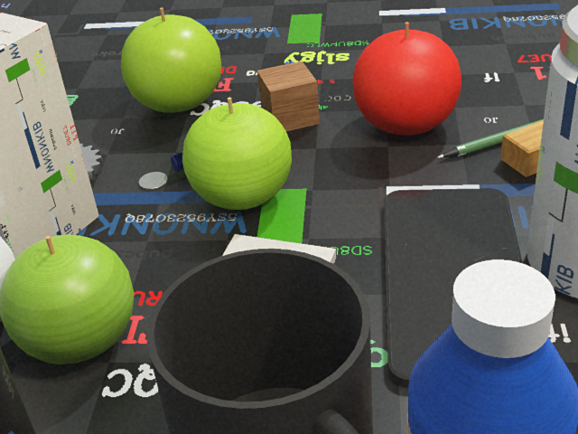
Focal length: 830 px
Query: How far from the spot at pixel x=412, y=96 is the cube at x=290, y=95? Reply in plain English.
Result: It's about 0.094 m.
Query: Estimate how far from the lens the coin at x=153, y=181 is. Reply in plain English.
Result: It's 0.579 m away.
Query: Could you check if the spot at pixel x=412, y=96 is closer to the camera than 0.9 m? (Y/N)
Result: Y
